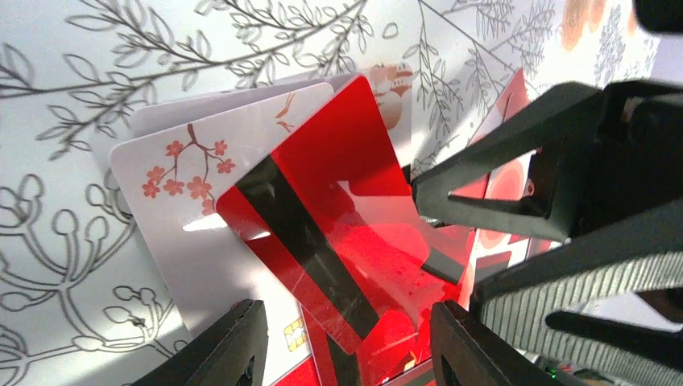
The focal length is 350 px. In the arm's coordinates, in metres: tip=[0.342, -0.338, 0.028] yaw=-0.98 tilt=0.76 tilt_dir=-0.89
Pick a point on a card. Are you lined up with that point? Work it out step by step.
Card: at (176, 166)
Going straight down, the gripper lands at: (308, 288)
Gap right in the picture ≈ -0.031 m
Gap up in the picture ≈ 0.046 m
Picture right, in the arm's axes = (cos(yaw), sin(yaw)) = (cos(-0.98), sin(-0.98)) = (0.557, -0.830)
Picture up, in the arm's axes = (-sin(yaw), cos(yaw)) = (0.830, 0.557)
Move = gap right × picture right + gap up × picture up = -0.031 × (0.557, -0.830) + 0.046 × (0.830, 0.557) = (0.021, 0.051) m
Target = tip + move = (0.342, -0.338) + (0.021, 0.051) = (0.363, -0.287) m
Distance to move = √(0.021² + 0.051²) = 0.055 m
Lined up (within 0.02 m)? 0.055 ≥ 0.02, so no
